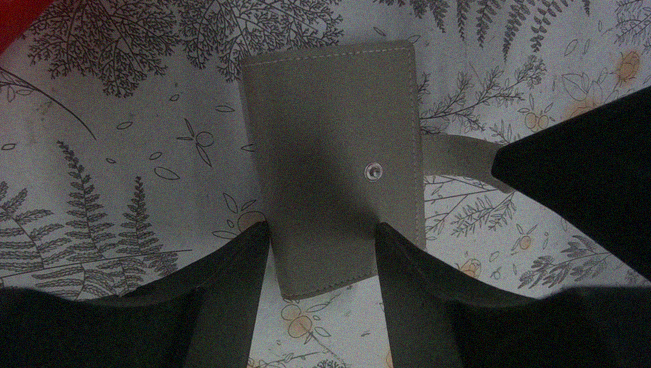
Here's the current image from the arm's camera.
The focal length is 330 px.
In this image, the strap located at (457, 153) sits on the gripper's right.
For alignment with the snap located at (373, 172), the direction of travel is right.
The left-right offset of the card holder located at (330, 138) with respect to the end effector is 0.4 centimeters to the right.
